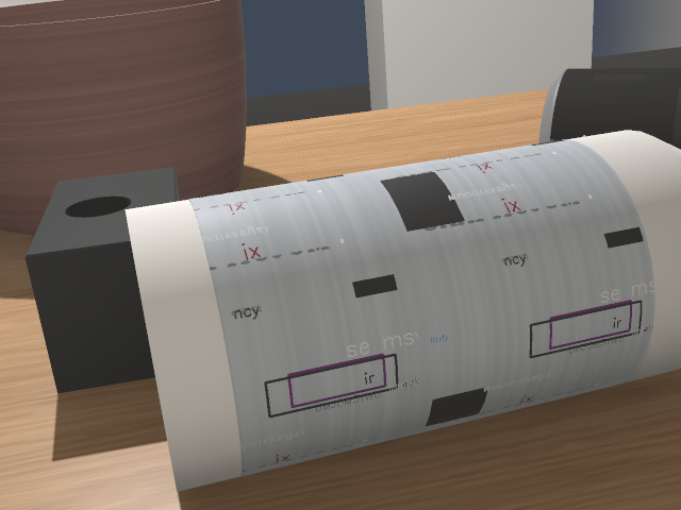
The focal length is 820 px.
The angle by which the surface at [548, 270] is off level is 62°.
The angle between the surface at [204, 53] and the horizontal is 88°.
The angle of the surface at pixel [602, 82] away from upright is 68°.
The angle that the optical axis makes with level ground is 22°.
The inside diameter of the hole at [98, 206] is 0.02 m.
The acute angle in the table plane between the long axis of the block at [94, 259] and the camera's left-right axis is 79°.
